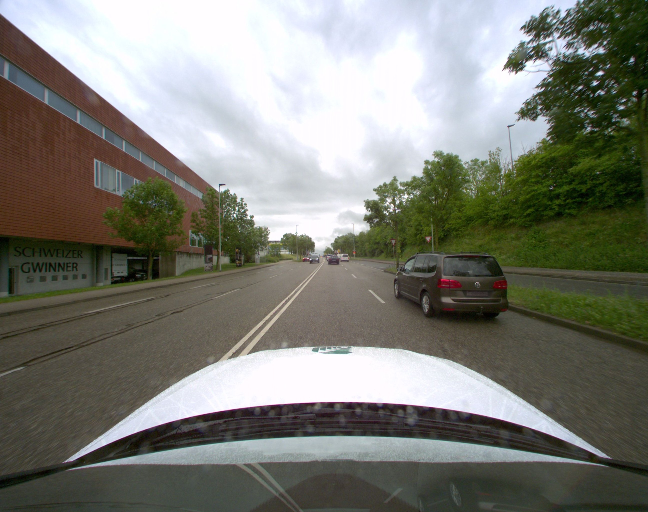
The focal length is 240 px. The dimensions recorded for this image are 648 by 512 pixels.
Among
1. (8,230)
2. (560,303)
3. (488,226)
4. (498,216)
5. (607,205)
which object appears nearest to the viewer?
(560,303)

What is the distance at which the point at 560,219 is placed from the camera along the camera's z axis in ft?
54.7

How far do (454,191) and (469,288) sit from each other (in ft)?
31.0

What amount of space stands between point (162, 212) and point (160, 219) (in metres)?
0.56

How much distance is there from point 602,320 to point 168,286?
63.9 ft

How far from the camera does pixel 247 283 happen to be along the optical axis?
15.2 m

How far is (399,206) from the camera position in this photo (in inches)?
874

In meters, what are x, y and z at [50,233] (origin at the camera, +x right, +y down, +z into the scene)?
(-20.46, -1.56, 17.81)

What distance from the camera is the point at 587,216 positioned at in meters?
14.9

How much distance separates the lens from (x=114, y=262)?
86.9ft

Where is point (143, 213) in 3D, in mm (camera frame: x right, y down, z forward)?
(-15342, -3370, 20055)

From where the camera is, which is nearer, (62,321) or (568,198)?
(62,321)

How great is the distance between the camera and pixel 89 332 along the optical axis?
18.4ft

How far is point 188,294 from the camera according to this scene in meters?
11.6

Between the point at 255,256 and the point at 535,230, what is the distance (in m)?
41.9

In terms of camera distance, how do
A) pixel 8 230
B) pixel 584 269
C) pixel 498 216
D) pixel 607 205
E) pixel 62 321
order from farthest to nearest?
pixel 498 216 → pixel 8 230 → pixel 607 205 → pixel 584 269 → pixel 62 321

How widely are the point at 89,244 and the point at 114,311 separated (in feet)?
67.9

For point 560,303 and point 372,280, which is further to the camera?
point 372,280

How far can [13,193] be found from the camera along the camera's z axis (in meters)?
15.7

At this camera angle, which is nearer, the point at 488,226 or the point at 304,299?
the point at 304,299

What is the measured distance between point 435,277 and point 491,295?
1.12 m

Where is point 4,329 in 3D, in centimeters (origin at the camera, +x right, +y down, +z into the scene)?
(-851, 194, 638)

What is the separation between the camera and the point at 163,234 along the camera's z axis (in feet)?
65.8
